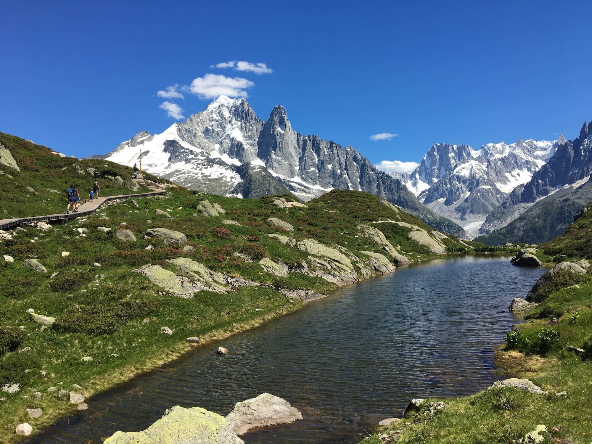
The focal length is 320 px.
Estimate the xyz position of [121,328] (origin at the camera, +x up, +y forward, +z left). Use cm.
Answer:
(-848, 2581, 1386)

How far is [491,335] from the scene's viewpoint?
92.3 feet

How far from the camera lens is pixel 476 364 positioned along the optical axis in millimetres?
22094

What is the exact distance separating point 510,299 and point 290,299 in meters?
28.5

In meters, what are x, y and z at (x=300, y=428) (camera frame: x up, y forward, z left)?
(-10.08, 15.88, -0.24)

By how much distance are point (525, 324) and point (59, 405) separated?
113ft

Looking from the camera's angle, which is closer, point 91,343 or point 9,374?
point 9,374

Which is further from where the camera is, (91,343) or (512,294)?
(512,294)

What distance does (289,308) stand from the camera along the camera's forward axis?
39469mm

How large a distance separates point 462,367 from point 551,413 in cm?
1018

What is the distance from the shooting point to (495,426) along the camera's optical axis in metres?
12.0

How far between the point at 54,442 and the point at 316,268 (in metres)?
41.3

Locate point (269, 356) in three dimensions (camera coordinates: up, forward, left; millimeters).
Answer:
(-10360, 25016, 2040)

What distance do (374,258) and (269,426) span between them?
58.4 metres

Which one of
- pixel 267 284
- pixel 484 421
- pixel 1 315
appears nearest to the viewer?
pixel 484 421

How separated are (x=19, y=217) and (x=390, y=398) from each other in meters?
49.0

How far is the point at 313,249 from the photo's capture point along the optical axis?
5859 cm

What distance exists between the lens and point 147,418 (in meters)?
16.9

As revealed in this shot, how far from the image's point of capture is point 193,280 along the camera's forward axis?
117 ft

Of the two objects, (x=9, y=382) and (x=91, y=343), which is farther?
(x=91, y=343)

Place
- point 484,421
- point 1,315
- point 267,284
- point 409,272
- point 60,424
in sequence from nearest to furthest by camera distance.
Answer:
1. point 484,421
2. point 60,424
3. point 1,315
4. point 267,284
5. point 409,272

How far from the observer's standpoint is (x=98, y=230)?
4331 cm

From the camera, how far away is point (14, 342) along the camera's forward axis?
2027 centimetres
